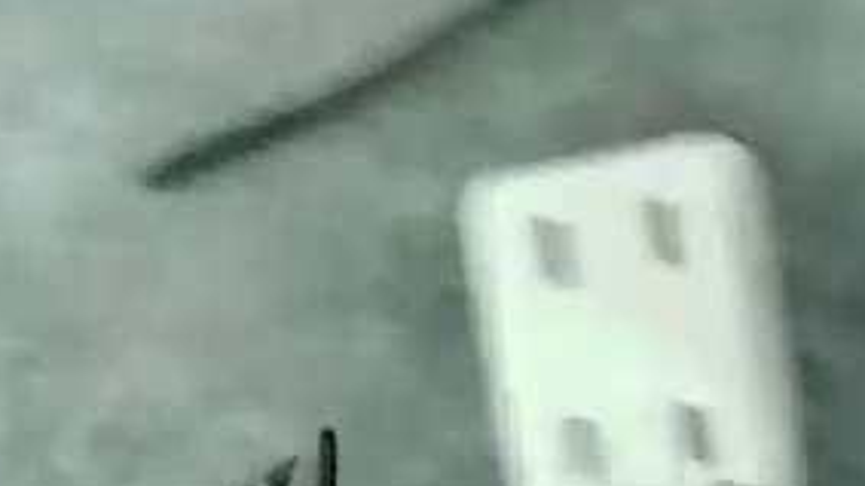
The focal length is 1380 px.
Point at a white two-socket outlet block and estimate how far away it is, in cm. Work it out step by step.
Pixel: (622, 267)
Edge pixels: (497, 428), (792, 377)
Span in pixels = √((792 - 497)² + (428 - 377)²) = 299 px
True span ≈ 3.2 cm
Depth = focal length × true span / span in pixels = 1380 × 3.2 / 299 = 14.8 cm
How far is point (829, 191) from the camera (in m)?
0.166
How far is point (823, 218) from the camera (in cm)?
16.6
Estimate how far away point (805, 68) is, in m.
0.169
